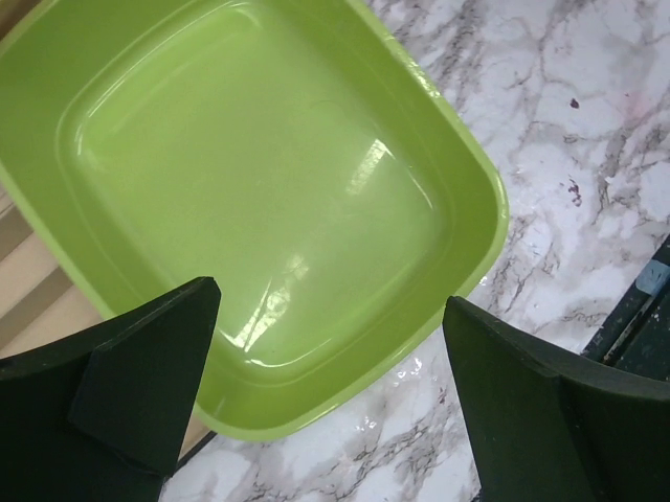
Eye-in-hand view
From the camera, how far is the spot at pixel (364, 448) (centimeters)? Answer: Its depth is about 36 cm.
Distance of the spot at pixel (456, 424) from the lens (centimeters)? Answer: Looks like 36 cm.
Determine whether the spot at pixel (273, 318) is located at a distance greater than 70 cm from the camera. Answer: No
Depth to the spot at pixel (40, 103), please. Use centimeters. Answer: 33 cm, roughly.
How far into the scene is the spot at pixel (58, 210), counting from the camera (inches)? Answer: Somewhere near 12 in.
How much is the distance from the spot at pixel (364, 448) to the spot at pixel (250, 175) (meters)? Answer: About 0.26 m apart.
